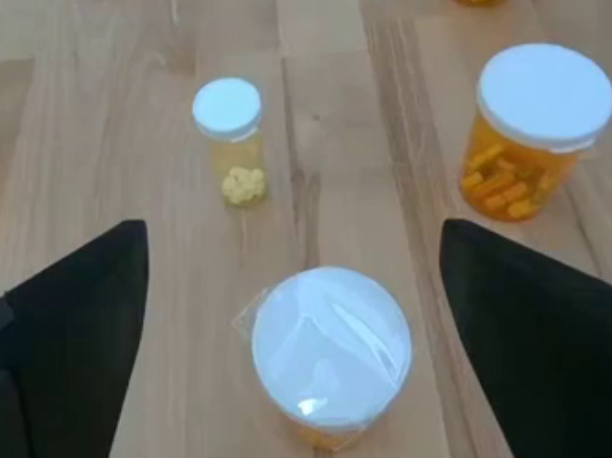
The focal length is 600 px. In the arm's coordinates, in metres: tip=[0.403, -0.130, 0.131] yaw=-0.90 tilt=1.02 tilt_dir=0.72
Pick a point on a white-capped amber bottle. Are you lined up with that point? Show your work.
White-capped amber bottle: pixel (331, 357)
Where the gripper would land if lowered straight down: (300, 370)
Error right in the picture ≈ 0.009 m
Error up in the picture ≈ 0.003 m
Picture right, in the arm's axes = (cos(yaw), sin(yaw)) = (cos(-0.90), sin(-0.90)) = (0.622, -0.783)
Picture up, in the arm's axes = (-sin(yaw), cos(yaw)) = (0.783, 0.622)
Move = error right × picture right + error up × picture up = 0.009 × (0.622, -0.783) + 0.003 × (0.783, 0.622) = (0.008, -0.005) m
Target = tip + move = (0.403, -0.130) + (0.008, -0.005) = (0.411, -0.135) m
Length of the move = √(0.008² + (-0.005)²) = 0.009 m
Lined up (within 0.02 m)? 0.009 < 0.02, so yes
